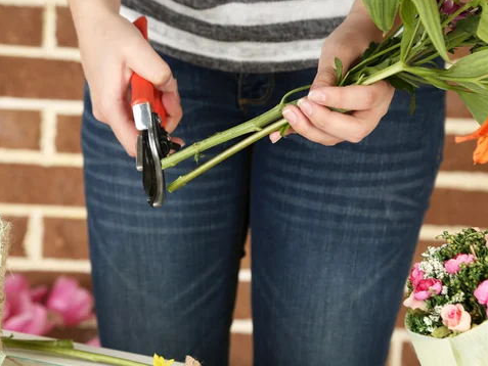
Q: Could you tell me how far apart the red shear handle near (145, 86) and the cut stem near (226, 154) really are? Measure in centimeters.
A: 11.9cm
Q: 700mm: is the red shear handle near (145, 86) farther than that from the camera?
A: yes
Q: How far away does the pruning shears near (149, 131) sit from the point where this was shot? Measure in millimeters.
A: 970mm
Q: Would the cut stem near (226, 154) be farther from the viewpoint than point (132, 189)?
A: no
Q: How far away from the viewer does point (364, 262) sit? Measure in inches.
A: 47.3in
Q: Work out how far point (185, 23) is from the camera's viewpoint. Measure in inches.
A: 47.8in
